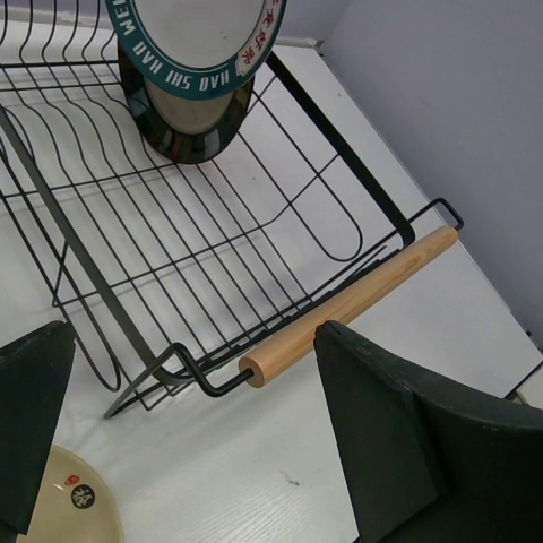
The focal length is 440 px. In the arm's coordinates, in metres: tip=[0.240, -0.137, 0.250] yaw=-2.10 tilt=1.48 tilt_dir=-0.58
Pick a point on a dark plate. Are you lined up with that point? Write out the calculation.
Dark plate: at (186, 130)
Going straight down, the gripper lands at: (76, 457)
Gap right in the picture ≈ 0.062 m
Gap up in the picture ≈ 0.350 m
Picture right, in the arm's axes = (cos(yaw), sin(yaw)) = (cos(-2.10), sin(-2.10)) = (-0.505, -0.863)
Picture up, in the arm's axes = (-sin(yaw), cos(yaw)) = (0.863, -0.505)
Move = gap right × picture right + gap up × picture up = 0.062 × (-0.505, -0.863) + 0.350 × (0.863, -0.505) = (0.271, -0.230) m
Target = tip + move = (0.240, -0.137) + (0.271, -0.230) = (0.511, -0.367) m
Length of the move = √(0.271² + (-0.230)²) = 0.355 m
Lined up (within 0.02 m)? 0.355 ≥ 0.02, so no
